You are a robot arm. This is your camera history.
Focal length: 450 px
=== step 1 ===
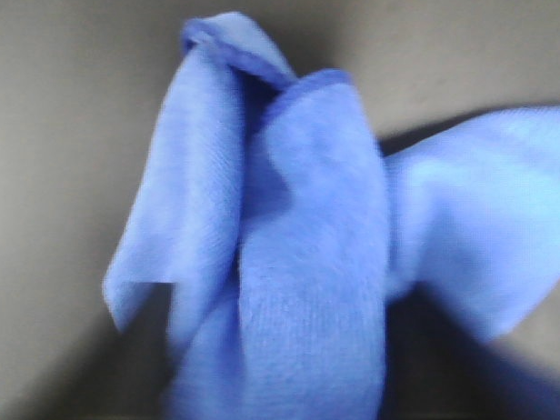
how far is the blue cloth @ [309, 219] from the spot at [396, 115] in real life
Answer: 4.7cm
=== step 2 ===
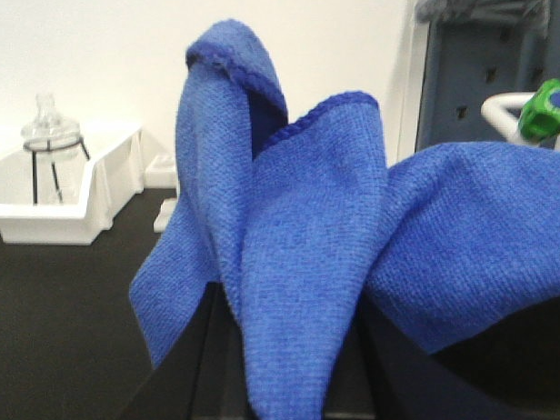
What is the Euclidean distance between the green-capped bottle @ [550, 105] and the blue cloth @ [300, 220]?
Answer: 37.9cm
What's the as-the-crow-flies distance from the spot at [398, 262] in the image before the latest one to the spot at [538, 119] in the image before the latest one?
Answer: 6.2cm
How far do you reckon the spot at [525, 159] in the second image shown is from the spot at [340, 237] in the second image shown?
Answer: 5.7cm
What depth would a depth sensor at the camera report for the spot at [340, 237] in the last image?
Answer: 10.0cm
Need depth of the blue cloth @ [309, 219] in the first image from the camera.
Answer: 11.7cm
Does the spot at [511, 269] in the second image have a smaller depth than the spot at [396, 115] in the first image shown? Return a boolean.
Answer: True
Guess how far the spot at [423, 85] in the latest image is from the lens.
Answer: 72.4cm
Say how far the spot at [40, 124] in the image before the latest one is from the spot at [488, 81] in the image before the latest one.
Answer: 13.8cm
